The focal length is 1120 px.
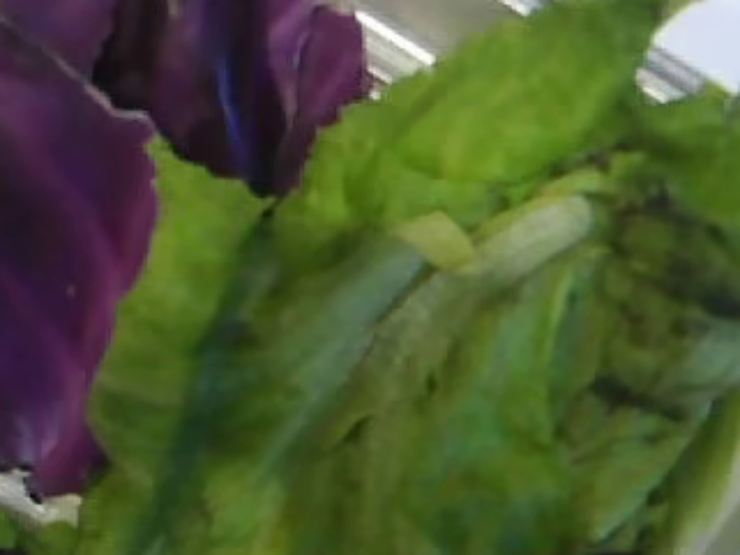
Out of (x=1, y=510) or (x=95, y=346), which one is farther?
(x=1, y=510)

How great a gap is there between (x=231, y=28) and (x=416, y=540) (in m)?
0.082

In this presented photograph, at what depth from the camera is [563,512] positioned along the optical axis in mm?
165

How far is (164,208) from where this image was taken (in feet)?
0.513

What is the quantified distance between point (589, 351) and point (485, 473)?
23 millimetres

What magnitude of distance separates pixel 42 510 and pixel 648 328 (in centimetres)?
11.1

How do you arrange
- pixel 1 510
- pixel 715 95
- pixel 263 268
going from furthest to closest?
pixel 1 510 > pixel 263 268 > pixel 715 95

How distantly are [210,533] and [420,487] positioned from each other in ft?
0.133

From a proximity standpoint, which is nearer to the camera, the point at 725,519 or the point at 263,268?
the point at 263,268

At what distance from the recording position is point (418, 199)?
0.159 metres

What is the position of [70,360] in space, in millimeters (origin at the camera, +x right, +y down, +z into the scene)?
(-46, 13, 170)

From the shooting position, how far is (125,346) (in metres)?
0.161

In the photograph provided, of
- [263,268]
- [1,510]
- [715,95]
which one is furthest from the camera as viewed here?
[1,510]

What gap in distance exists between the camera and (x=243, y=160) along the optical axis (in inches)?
6.77

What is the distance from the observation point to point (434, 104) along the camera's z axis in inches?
6.27

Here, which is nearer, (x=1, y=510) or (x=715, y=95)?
(x=715, y=95)

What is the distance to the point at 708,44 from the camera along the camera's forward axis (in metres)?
0.204

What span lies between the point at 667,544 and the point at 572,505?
0.016 metres

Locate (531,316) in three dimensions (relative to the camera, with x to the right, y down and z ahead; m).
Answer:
(0.022, 0.006, 0.158)

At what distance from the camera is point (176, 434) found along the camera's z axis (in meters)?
0.171

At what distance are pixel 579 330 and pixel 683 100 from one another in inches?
1.32

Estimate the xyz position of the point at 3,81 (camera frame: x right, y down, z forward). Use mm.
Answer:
(-52, -28, 159)

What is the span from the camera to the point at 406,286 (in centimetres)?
16.6
